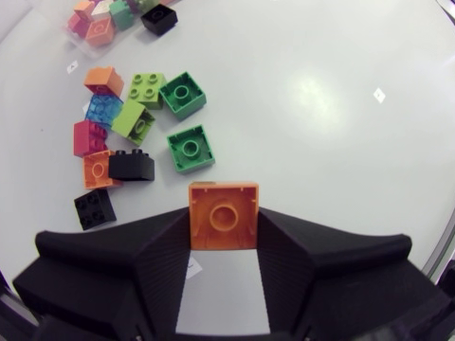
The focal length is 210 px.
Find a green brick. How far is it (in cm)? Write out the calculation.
Pixel: (189, 145)
Edges: (173, 156), (208, 143)
Size in the image = √((208 − 173)² + (156 − 143)²) = 37 px
True size ≈ 3.2 cm
Depth = focal length × true size ÷ size in the image = 210 × 3.2 ÷ 37 = 18.2 cm
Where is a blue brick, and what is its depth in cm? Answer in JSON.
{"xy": [106, 103], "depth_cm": 18.4}
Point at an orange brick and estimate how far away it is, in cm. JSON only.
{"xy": [223, 205], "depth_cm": 9.5}
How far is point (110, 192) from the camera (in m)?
0.186
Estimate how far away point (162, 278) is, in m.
0.057
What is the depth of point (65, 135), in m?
0.199
